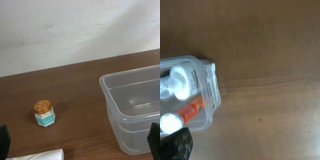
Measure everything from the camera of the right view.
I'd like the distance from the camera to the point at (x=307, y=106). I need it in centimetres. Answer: 36.2 centimetres
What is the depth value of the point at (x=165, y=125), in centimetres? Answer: 27.7 centimetres
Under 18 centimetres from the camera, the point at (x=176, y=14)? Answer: no
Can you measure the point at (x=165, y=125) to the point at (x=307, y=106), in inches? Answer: 11.2 inches
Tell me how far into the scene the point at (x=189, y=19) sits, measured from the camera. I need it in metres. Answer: 0.382 metres
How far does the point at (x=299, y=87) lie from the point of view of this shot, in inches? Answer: 14.1 inches
